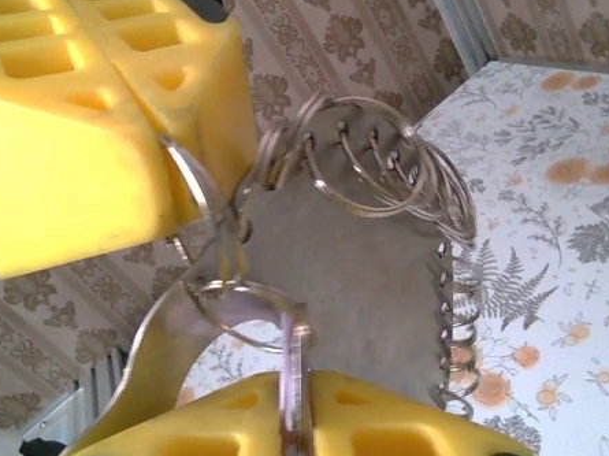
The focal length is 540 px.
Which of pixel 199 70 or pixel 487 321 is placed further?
pixel 487 321

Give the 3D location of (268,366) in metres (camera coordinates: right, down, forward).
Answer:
(-0.039, 0.150, 0.595)

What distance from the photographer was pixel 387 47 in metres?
0.806

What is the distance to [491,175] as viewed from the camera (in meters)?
0.619

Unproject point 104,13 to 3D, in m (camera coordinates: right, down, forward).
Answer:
(-0.037, -0.039, 0.094)

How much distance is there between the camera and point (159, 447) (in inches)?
2.71

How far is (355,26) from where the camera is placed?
2.539 ft

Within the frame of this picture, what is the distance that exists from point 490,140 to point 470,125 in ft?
0.191

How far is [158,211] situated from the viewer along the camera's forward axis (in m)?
0.071

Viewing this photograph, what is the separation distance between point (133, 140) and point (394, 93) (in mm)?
814

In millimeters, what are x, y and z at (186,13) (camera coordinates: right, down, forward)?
(-21, -39, 94)

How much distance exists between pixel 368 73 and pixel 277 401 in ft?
2.567

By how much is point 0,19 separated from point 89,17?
0.048 ft

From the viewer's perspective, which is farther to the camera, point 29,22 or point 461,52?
point 461,52

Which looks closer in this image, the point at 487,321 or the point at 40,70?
the point at 40,70

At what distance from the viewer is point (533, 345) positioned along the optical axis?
0.443 m

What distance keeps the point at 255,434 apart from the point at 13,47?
6.8 cm

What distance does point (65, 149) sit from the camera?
6.9cm

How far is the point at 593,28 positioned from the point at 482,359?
0.463 m

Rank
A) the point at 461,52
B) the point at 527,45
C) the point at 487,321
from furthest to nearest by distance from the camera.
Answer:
the point at 461,52
the point at 527,45
the point at 487,321

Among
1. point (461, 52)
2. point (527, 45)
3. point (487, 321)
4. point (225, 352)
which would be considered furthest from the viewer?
point (461, 52)

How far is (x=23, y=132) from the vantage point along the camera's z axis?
70 millimetres

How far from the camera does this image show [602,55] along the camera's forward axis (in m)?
0.679
